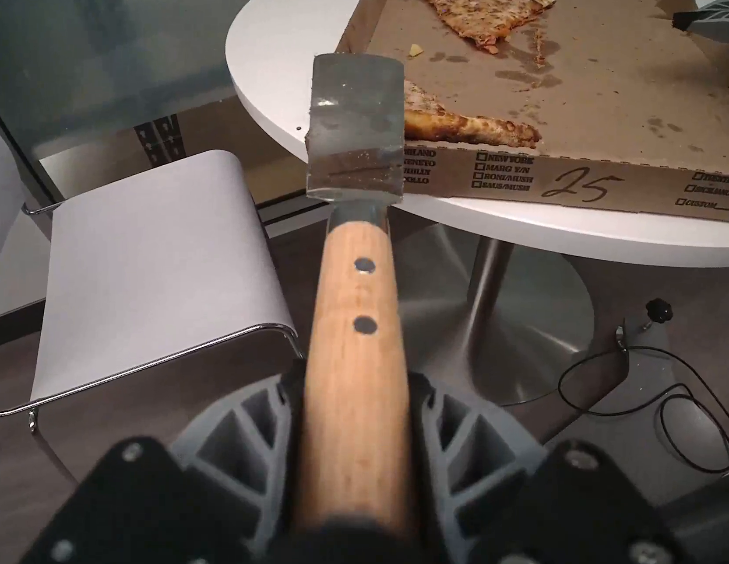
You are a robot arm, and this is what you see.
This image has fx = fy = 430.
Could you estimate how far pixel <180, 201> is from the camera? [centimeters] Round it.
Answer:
About 74 cm.
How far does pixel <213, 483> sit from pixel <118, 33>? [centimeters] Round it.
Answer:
About 101 cm.
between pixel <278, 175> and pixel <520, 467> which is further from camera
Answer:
Pixel <278, 175>.
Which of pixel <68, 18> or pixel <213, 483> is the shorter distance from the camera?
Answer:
Pixel <213, 483>.
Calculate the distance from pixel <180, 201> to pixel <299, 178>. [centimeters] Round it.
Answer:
About 64 cm.
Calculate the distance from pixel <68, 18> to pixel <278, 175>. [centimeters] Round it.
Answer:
About 71 cm.
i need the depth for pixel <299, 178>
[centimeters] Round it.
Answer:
About 134 cm.
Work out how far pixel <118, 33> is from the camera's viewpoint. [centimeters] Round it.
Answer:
About 78 cm.
